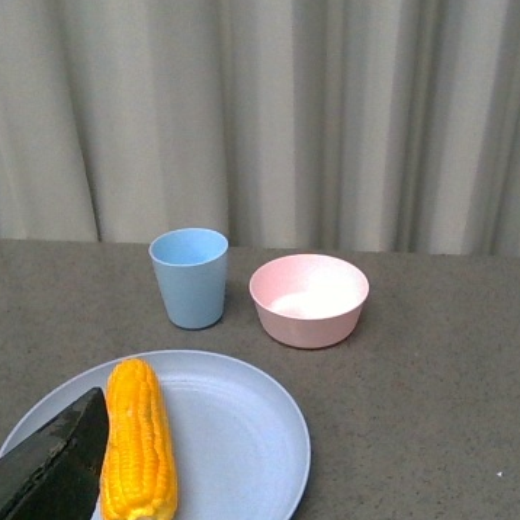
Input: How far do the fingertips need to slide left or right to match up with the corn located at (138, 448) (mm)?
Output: left: 109 millimeters
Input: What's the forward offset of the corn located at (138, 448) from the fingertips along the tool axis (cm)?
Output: 20.4 centimeters
